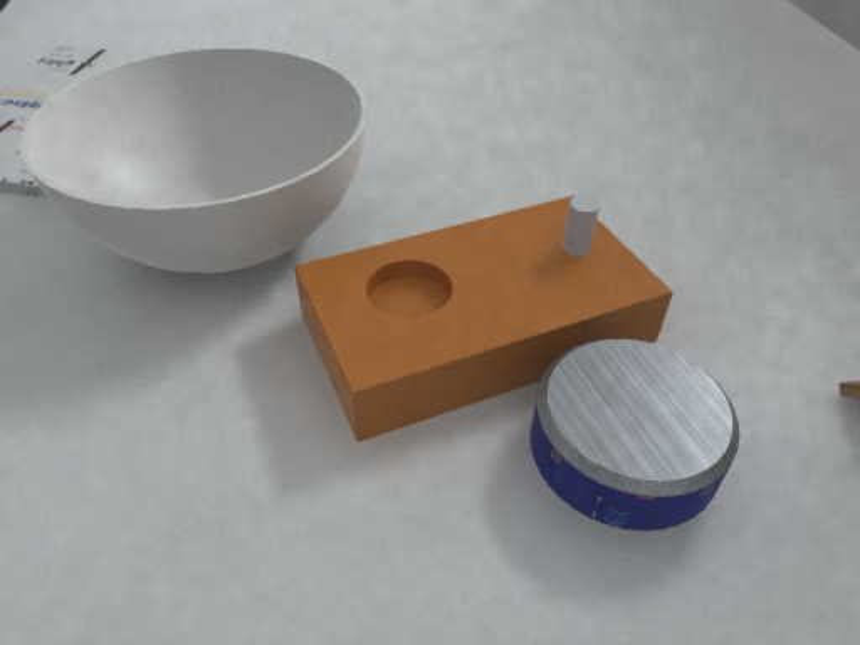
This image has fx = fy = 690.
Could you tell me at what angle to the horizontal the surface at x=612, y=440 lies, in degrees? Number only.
0
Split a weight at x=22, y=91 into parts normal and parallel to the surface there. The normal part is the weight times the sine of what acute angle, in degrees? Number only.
90
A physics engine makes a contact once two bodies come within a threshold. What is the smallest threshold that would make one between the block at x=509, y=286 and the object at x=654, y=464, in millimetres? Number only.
10
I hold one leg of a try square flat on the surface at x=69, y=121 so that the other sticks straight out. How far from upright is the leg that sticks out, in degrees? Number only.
79
